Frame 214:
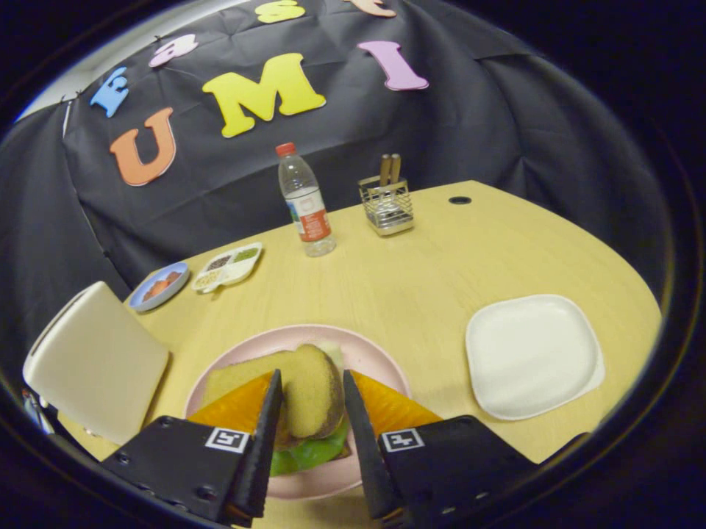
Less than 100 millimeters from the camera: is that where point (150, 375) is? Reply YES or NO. NO
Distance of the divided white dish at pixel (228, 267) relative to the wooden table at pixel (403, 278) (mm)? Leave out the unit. 362
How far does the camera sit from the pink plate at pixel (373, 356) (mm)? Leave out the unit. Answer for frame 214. 191
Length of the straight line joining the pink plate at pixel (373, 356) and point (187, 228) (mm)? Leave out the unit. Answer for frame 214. 820
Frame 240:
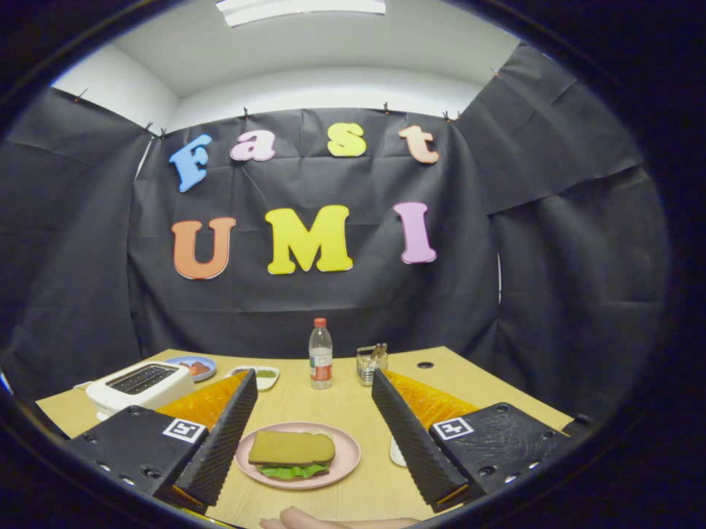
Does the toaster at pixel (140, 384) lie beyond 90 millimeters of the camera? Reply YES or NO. YES
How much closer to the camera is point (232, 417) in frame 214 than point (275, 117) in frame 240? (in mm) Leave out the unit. 917
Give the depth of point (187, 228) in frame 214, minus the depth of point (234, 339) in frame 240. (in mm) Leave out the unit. -182
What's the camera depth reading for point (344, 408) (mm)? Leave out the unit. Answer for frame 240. 463
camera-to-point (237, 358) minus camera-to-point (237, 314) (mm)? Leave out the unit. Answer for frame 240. -131
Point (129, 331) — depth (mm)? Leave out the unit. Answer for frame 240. 683
